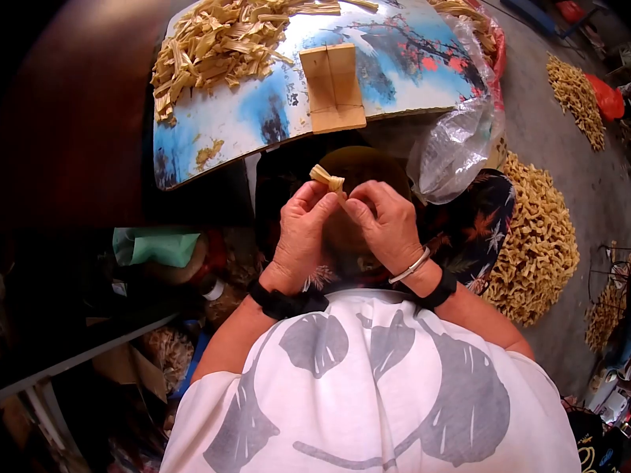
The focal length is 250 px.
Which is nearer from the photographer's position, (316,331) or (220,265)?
(316,331)

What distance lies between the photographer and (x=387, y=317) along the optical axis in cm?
26.6

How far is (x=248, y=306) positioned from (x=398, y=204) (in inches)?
8.98

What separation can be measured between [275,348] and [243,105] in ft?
1.14

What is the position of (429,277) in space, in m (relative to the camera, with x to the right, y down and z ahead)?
(0.141, 0.050, 0.275)

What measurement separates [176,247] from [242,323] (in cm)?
45.3

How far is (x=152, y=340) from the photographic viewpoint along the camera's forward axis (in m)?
0.54

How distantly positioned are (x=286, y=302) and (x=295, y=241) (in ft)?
0.25

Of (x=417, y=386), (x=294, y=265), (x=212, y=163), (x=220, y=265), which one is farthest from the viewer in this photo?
(x=220, y=265)

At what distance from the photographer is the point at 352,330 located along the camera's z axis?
23.5 cm

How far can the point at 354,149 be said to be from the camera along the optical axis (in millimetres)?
611

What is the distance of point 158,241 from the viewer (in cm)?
56.1

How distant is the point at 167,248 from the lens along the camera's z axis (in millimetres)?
596

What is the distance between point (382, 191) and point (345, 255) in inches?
9.81

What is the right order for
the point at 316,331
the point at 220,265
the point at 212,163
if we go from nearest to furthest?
1. the point at 316,331
2. the point at 212,163
3. the point at 220,265

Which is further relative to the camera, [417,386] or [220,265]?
[220,265]

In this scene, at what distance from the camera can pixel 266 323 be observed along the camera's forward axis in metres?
0.29

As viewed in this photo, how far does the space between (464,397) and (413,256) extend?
0.18m

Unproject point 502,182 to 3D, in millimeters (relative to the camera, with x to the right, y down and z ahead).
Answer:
(359, -115, 364)

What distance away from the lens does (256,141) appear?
0.33 metres

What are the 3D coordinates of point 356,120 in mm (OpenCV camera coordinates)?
(53, -158, 303)

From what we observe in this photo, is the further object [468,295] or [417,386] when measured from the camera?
[468,295]

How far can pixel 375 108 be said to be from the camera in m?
0.31
